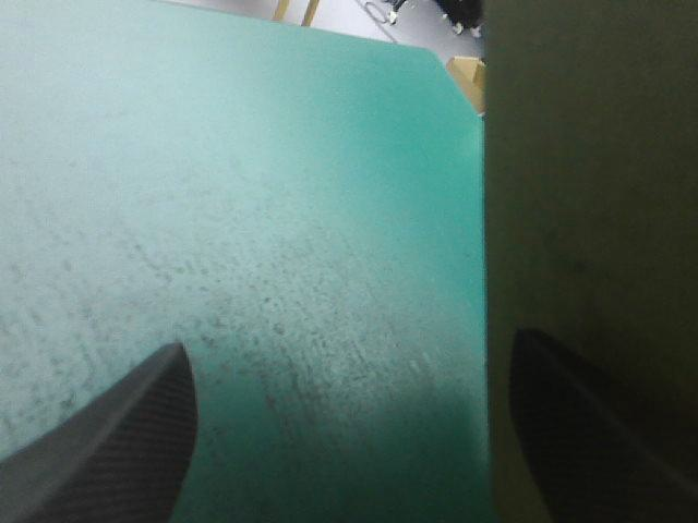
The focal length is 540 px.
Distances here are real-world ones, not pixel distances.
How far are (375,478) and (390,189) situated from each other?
325 millimetres

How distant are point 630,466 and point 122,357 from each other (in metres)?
0.300

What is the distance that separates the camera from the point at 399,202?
61.3cm

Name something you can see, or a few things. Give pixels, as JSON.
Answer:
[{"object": "board", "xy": [589, 163]}]

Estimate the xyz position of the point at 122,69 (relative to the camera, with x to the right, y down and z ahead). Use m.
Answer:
(-0.183, -0.137, 0.449)

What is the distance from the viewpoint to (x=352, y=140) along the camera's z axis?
62.2cm

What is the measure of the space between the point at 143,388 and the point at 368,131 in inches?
23.02

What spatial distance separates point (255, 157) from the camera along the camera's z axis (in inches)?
19.48

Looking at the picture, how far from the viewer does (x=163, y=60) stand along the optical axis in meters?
0.487

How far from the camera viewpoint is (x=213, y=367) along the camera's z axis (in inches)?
13.85

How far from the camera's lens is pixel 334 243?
0.498 meters

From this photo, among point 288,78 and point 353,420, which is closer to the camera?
point 353,420

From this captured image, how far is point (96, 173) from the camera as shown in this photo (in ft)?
1.235

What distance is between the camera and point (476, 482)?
44.5 cm

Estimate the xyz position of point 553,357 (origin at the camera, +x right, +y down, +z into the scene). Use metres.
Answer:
(0.038, 0.023, 0.100)

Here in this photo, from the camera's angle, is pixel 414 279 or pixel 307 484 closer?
pixel 307 484

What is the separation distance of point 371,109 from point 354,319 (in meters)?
0.331
